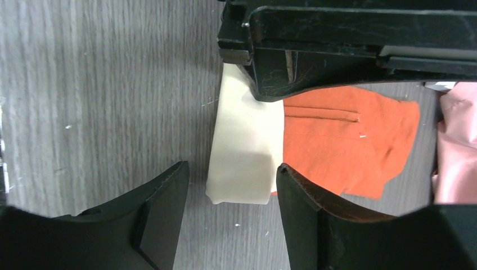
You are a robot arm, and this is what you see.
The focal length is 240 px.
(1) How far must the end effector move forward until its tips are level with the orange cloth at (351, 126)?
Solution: 6.1 centimeters ahead.
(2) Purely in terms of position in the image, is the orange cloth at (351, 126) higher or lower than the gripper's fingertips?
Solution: In the image, the orange cloth at (351, 126) appears higher than the gripper's fingertips.
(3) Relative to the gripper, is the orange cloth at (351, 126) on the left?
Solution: no
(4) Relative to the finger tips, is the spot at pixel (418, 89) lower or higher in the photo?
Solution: The spot at pixel (418, 89) is higher in the photo.
